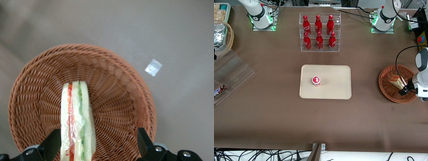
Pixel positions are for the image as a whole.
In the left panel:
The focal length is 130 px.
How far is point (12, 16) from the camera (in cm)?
29.2
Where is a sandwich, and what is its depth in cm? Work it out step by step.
Position in the image: (76, 124)
Edges: (61, 120), (93, 120)
Size in the image = 93 - 61 = 32 px
True size ≈ 5.6 cm
Depth = focal length · true size / size in the image = 130 · 5.6 / 32 = 22.8 cm
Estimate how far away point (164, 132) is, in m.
0.295
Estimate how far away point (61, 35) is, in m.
0.288
